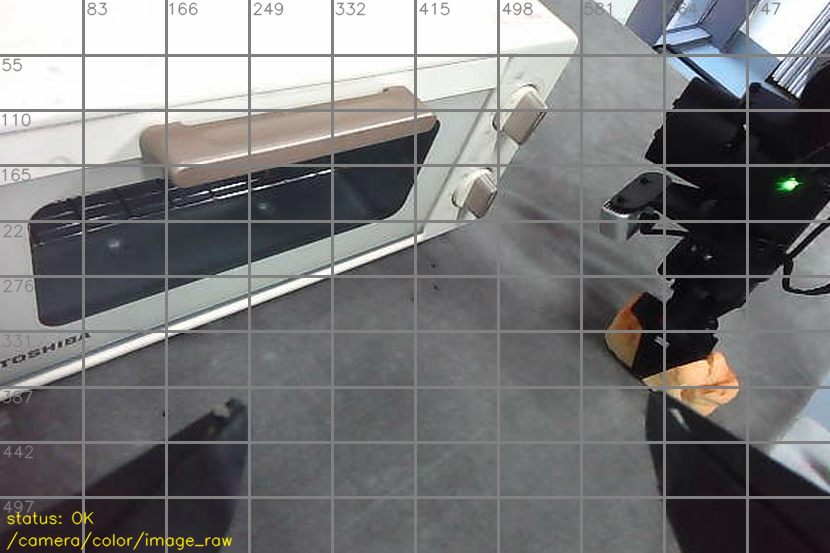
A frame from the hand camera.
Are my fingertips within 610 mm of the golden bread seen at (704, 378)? yes
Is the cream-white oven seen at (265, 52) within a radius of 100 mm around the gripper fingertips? no
